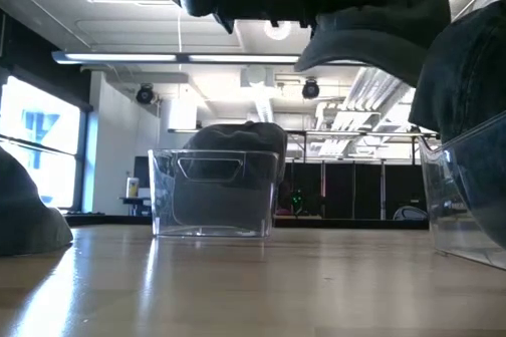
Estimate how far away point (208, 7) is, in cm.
46.4
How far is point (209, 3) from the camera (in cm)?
45.7
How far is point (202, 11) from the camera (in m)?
0.47
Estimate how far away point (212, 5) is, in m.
0.47
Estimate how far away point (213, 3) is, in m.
0.47
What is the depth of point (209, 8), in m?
0.47
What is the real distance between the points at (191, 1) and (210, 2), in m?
0.03
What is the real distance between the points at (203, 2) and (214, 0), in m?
0.02
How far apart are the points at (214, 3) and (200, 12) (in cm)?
2.4
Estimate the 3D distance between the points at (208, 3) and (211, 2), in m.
0.005
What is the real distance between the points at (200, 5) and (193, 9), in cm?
1.5
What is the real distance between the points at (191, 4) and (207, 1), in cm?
2.2
